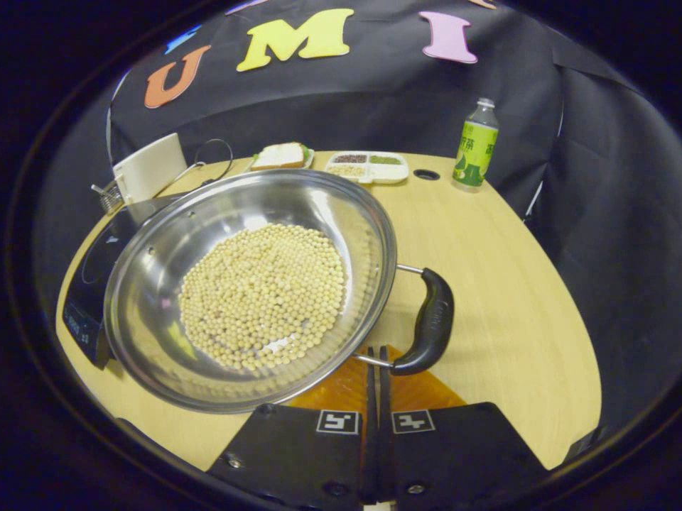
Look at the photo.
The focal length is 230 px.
Question: How far is it from the spot at pixel 414,138 over to the pot at 247,287?
Answer: 69.1 cm

Question: Tell me how far into the scene the pot at 247,287 sits, measured from the camera.
Answer: 21.2 cm

Question: How far into the scene is the spot at pixel 436,177, counting from the camera?
Answer: 42.2 cm

Question: The spot at pixel 266,135 vs the spot at pixel 398,394: is the first one nearer the camera? Answer yes or no.
Answer: No

Question: Which is at less depth: the spot at pixel 486,194 or the spot at pixel 455,122?
Answer: The spot at pixel 486,194

